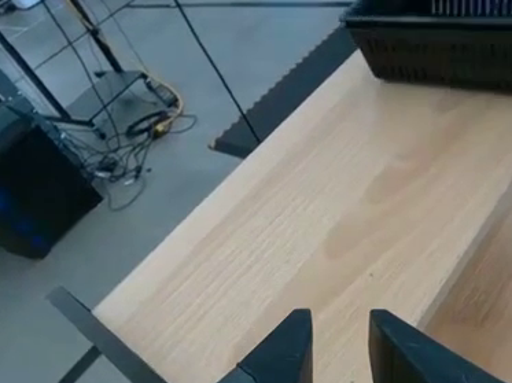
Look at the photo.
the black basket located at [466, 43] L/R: right
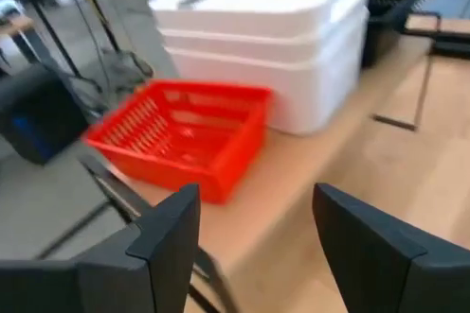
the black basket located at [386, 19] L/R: right
